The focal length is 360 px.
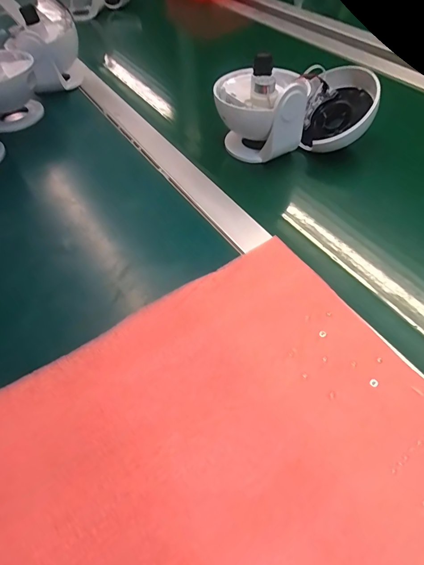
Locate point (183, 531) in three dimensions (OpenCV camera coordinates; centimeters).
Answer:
(-1.8, 15.6, 22.3)

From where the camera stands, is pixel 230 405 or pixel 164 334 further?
pixel 164 334

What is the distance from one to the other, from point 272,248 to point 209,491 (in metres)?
0.221

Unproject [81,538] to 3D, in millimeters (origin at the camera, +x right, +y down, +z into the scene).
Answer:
(-83, 162, 226)

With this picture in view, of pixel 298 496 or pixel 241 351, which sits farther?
pixel 241 351

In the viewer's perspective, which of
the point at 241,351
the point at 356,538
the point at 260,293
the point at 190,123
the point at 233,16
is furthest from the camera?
the point at 190,123

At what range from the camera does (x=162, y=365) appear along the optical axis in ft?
0.954

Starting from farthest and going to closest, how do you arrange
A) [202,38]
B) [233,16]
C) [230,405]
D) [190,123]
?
[190,123]
[202,38]
[233,16]
[230,405]

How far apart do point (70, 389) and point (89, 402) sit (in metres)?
0.019

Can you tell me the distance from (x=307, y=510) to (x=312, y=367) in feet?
0.324

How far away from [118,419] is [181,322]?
93 millimetres

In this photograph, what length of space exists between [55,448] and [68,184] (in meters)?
0.339

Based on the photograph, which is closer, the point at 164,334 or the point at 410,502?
the point at 410,502

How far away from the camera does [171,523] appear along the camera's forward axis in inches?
8.90

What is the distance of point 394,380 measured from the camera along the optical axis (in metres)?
0.270

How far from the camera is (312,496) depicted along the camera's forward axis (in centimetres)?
23.1

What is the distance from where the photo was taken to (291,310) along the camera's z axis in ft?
1.044

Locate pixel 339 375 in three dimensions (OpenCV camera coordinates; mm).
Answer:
(99, 73, 278)

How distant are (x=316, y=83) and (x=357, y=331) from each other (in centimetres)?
36.1

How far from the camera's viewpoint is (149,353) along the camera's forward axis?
299mm

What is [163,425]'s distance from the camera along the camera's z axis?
10.37 inches

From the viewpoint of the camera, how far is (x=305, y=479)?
0.237 m

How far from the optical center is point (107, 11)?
85.6 cm
